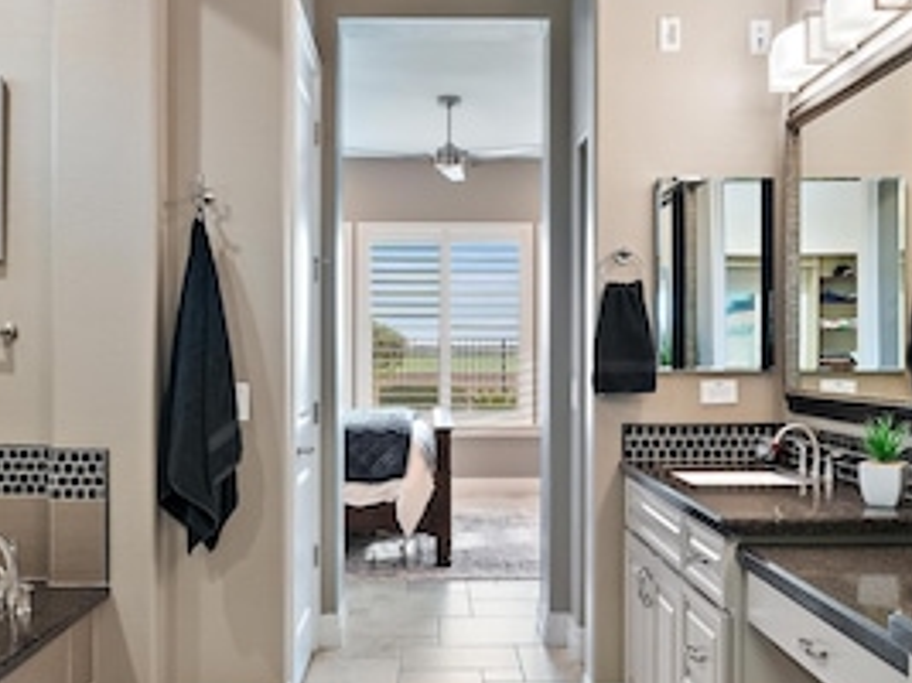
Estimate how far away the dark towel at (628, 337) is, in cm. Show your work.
Endpoints: (624, 281), (624, 395)
Actual span ≈ 37.0 cm
Span in the image = 395 - 281 = 114 px
Focal length ≈ 1070 px
Distance = focal length · actual span / span in the image = 1070 · 37.0 / 114 = 347.3 cm
